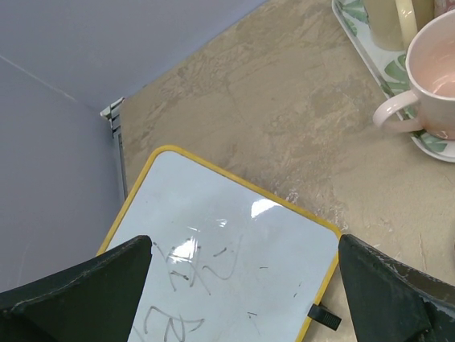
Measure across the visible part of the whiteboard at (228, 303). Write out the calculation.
True span ≈ 20.7 cm
Edge pixels: (106, 242), (300, 339)
Span in the image = √((300 − 106)² + (339 − 242)²) = 217 px
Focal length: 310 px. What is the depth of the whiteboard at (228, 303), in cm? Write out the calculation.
Depth = focal length × true span / span in the image = 310 × 20.7 / 217 = 29.6 cm
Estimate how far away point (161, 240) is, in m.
0.299
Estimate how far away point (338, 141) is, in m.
0.375
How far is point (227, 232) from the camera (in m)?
0.304
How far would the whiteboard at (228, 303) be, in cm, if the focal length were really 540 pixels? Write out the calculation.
Depth = focal length × true span / span in the image = 540 × 20.7 / 217 = 51.5 cm
